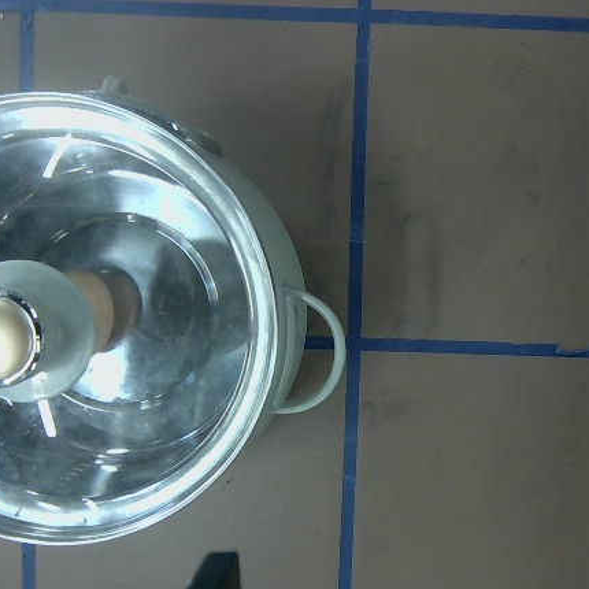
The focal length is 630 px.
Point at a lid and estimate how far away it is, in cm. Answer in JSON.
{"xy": [66, 182], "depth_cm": 38.8}
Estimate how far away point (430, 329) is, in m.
0.476
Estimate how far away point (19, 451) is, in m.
0.374
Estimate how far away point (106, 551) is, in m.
0.485
